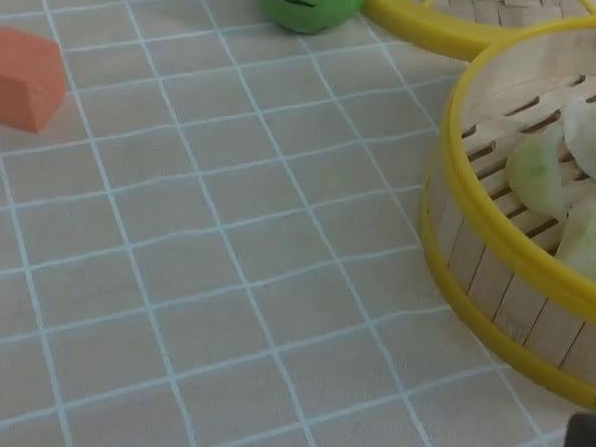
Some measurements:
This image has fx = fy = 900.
Turning the image 90 degrees clockwise, in which half would the pale dumpling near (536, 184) land, top or bottom? -> Bottom
If you kept only the pixel columns with index above width / 2, would the pale dumpling still be visible? -> Yes
